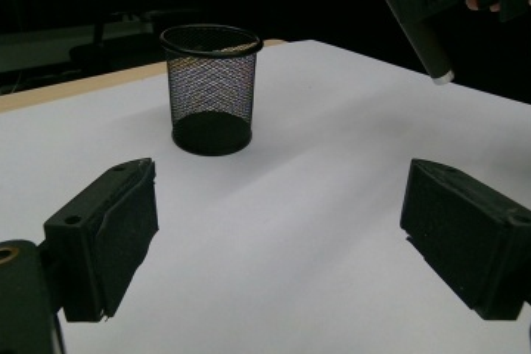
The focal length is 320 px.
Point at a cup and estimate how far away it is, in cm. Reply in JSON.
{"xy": [210, 89], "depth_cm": 26.9}
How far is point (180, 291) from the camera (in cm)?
19.5
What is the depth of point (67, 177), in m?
0.269
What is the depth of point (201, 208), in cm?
25.3
